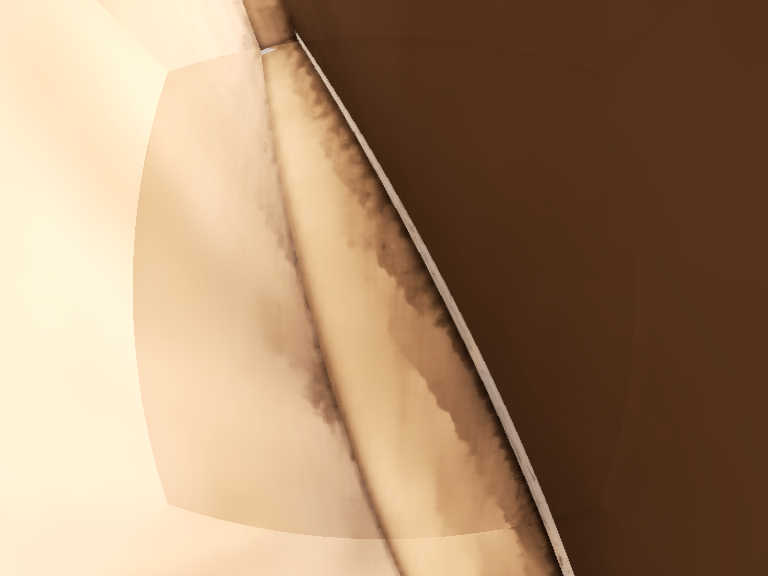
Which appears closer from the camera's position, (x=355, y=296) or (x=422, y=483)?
(x=422, y=483)

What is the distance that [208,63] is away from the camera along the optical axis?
391mm

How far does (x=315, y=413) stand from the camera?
1.288 feet

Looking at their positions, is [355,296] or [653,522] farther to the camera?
[355,296]

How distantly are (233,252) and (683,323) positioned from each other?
37.7 cm

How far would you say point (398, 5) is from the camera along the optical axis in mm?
234

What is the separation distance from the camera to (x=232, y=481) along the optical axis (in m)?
0.159

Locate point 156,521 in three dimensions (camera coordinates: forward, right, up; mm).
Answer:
(87, -99, -101)

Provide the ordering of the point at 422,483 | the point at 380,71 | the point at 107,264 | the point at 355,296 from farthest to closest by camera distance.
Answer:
the point at 355,296 → the point at 422,483 → the point at 380,71 → the point at 107,264

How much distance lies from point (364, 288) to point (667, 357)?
0.552m

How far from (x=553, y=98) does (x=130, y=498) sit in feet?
0.900

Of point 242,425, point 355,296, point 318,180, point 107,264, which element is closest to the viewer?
point 107,264

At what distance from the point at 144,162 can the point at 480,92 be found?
0.832 feet

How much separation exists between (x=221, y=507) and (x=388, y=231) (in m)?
0.619

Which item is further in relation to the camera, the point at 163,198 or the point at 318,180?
the point at 318,180

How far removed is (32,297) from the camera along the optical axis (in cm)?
6.9

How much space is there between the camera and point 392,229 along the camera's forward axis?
2.279ft

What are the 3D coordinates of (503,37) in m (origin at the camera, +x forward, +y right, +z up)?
(0.140, 0.071, 0.149)

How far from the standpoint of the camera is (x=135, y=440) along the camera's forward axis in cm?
10.2

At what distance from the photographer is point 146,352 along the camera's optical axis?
13.5 centimetres

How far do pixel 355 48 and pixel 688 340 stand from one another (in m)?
0.607

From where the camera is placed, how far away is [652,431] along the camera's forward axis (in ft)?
0.428

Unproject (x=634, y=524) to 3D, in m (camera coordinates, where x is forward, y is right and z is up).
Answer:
(0.148, 0.199, -0.188)
